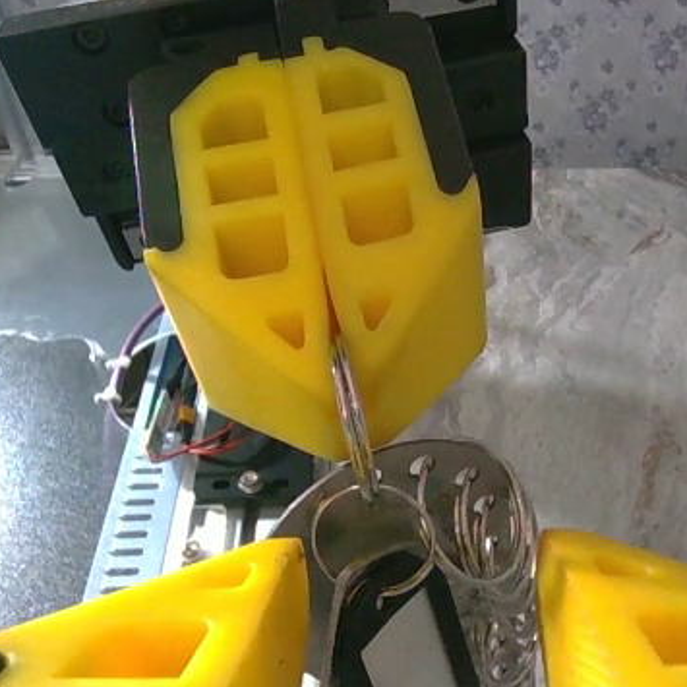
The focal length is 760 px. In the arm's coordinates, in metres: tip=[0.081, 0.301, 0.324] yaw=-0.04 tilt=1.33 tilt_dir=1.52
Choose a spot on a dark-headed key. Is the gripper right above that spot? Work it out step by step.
Dark-headed key: at (397, 662)
Going straight down, the gripper lands at: (418, 649)
Error right in the picture ≈ -0.003 m
Error up in the picture ≈ 0.000 m
Picture right, in the arm's axes = (cos(yaw), sin(yaw)) = (cos(-0.04), sin(-0.04)) = (0.999, -0.040)
Picture up, in the arm's axes = (-sin(yaw), cos(yaw)) = (0.040, 0.999)
Move = error right × picture right + error up × picture up = -0.003 × (0.999, -0.040) + 0.000 × (0.040, 0.999) = (-0.003, 0.000) m
New position = tip + move = (0.081, 0.301) + (-0.003, 0.000) = (0.078, 0.301) m
Distance to move = √((-0.003)² + 0.000²) = 0.003 m
Lined up (within 0.02 m)? 0.003 < 0.02, so yes
